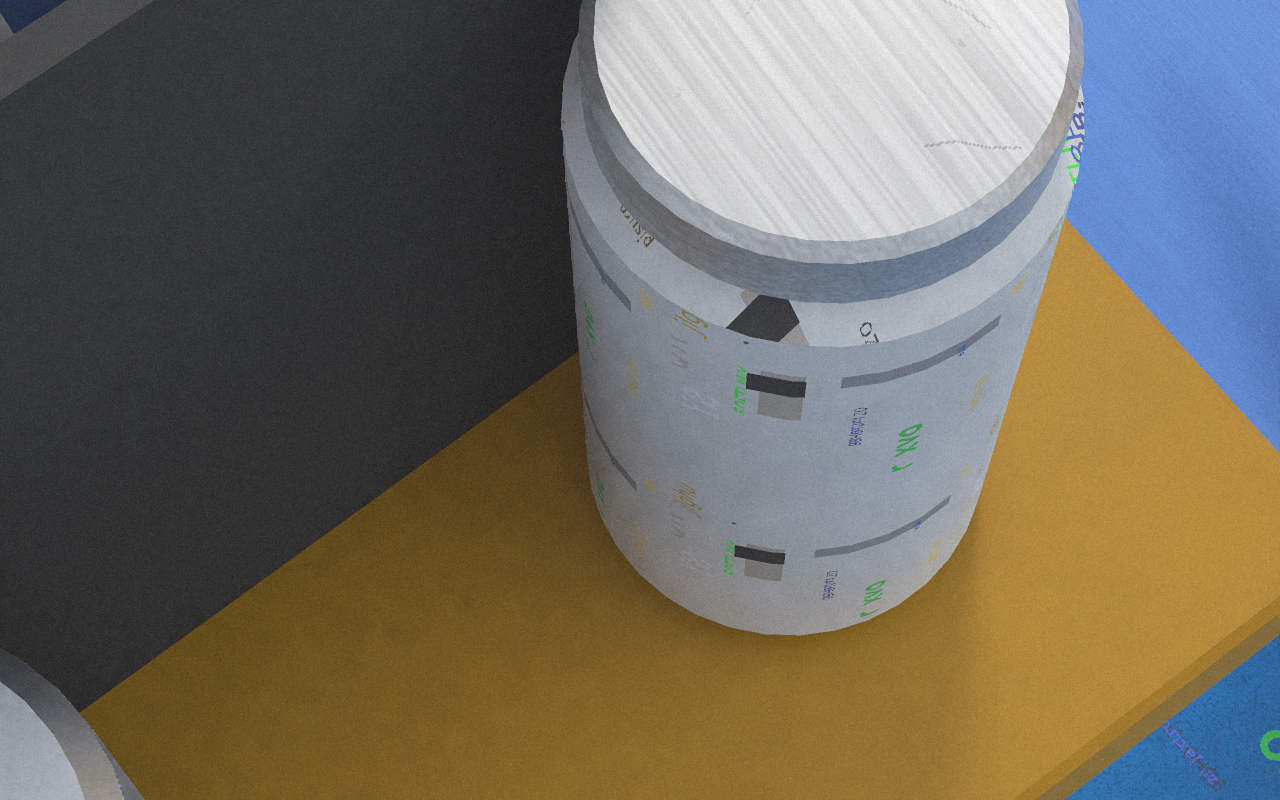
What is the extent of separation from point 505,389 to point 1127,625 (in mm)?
113

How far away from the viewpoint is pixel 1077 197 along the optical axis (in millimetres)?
1265

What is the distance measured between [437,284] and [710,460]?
0.186 feet

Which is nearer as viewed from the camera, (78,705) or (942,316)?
(942,316)

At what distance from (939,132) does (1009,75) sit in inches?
0.46

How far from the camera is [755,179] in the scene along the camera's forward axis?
312 mm

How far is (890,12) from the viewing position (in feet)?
1.053

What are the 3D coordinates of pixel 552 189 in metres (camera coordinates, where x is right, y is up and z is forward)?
(-0.013, 0.032, 0.400)

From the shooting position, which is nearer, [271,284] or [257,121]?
[257,121]

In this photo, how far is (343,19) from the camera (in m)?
0.321

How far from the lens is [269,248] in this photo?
35.4cm

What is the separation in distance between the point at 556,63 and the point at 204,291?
2.35 inches

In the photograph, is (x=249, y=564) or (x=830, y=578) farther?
(x=249, y=564)

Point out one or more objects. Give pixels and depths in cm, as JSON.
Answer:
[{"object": "jar", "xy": [808, 282], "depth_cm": 31.5}]

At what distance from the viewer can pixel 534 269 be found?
41.9 centimetres

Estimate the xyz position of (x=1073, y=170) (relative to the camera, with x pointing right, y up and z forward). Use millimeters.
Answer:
(55, 29, 334)

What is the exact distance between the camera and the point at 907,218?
31.0 cm

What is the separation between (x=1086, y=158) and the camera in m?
1.231
